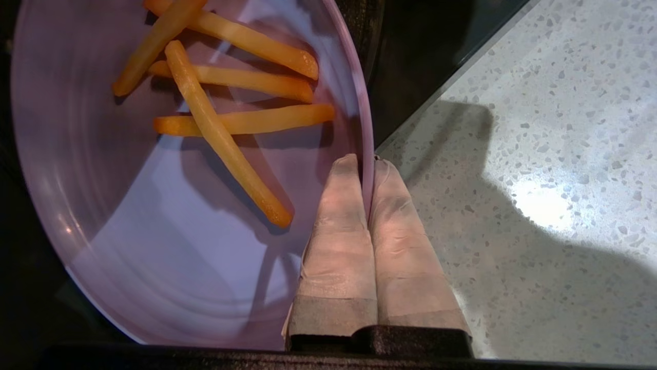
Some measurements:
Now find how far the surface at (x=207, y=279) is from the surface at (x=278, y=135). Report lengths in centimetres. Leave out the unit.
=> 9.2
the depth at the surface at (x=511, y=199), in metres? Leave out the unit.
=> 0.182
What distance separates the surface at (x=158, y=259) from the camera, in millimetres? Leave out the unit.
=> 190
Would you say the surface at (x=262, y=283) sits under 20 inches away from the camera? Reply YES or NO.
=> YES
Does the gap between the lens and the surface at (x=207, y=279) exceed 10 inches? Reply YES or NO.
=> NO
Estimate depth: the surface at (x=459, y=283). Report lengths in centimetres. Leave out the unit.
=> 20.2
